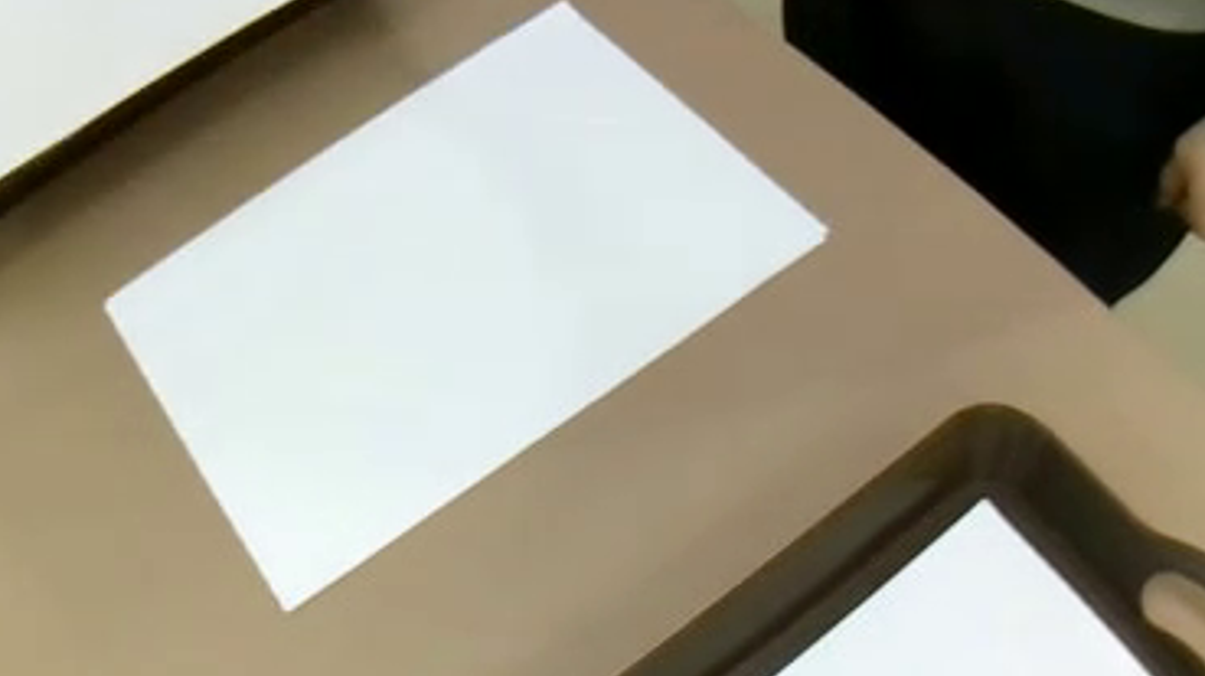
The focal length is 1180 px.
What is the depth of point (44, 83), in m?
0.514
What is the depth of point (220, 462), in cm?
53.5
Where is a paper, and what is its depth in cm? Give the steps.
Position in the image: (514, 240)
Endpoints: (194, 458), (694, 114)
Size in pixels = sqrt((694 - 194)**2 + (458 - 114)**2) = 607 px
Real size ~ 29.7 cm
Depth = focal length * real size / size in pixels = 1180 * 29.7 / 607 = 57.7 cm
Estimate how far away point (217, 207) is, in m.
0.600
